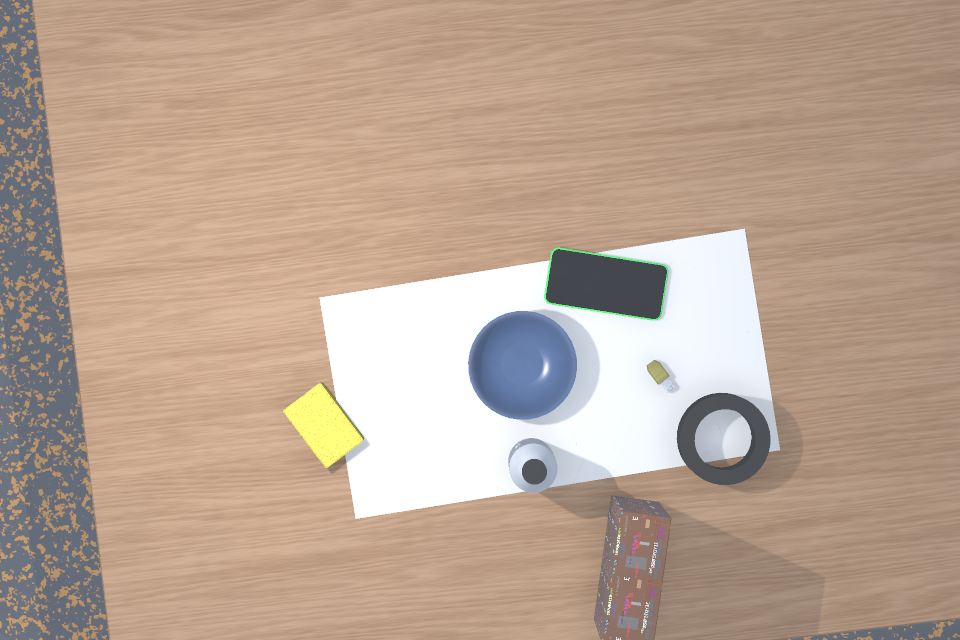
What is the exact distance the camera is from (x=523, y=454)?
2964 millimetres

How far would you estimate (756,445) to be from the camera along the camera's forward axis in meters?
3.056

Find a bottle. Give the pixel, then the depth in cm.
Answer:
(532, 465), 292.6 cm

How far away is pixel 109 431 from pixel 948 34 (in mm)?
1173

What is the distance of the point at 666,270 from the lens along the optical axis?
3.093 m

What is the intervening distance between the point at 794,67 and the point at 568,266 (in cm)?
38.0

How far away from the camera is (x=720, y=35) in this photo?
3097mm

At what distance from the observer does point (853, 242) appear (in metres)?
3.101

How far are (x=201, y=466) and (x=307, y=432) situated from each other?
14.9cm

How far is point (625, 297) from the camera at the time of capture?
121.78 inches

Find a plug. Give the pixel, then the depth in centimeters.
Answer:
(660,375), 308.8 centimeters

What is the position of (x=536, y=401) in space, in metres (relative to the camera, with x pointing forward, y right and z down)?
(3.086, 0.071, 0.103)

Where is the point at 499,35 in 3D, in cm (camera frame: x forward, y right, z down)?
(309.7, 2.5, -35.9)

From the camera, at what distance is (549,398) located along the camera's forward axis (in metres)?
3.080

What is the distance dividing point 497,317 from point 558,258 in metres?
0.115

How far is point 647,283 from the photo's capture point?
3093 mm
